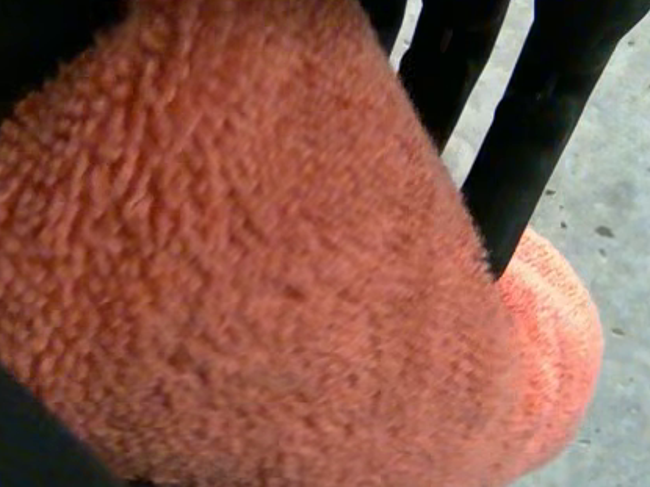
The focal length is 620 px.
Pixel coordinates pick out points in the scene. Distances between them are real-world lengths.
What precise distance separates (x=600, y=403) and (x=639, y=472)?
0.195 feet

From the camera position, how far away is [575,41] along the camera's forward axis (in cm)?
11.1

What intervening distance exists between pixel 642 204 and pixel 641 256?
4.2cm

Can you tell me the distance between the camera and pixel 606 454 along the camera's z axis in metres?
0.49

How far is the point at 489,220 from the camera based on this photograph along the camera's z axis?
0.427 ft

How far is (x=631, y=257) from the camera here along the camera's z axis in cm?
51.0

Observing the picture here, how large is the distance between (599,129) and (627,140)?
0.077ft

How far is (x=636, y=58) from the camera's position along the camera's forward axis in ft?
1.74

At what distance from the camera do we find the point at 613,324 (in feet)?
1.65

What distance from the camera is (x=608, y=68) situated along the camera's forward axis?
534 mm

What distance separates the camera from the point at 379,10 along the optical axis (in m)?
0.13

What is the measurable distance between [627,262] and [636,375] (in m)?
0.09

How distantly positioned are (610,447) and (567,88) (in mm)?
456

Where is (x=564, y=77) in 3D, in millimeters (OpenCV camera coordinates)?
(43, -30, 116)

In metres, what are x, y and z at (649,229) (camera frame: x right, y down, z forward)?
(0.259, -0.011, 0.512)

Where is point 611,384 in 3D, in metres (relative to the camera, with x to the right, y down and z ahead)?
(0.227, 0.112, 0.498)

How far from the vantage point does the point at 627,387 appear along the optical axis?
0.50 meters
